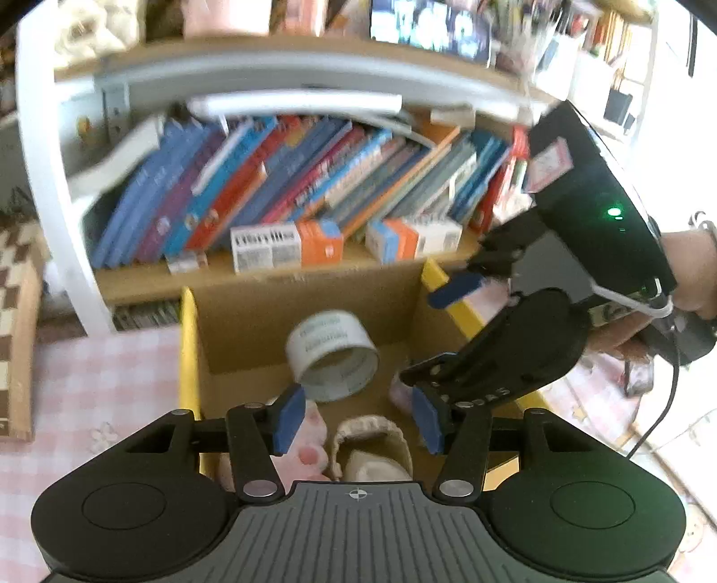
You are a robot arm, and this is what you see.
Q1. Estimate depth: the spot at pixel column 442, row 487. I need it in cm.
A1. 6.0 cm

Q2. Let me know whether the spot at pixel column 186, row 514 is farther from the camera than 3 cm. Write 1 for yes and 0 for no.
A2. 1

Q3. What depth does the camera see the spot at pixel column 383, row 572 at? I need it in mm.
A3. 40 mm

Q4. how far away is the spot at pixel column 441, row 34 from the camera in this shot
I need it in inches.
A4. 11.0 in

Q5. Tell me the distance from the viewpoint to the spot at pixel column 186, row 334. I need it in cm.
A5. 22.3 cm

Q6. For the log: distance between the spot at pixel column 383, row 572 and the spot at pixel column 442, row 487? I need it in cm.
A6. 2.5 cm

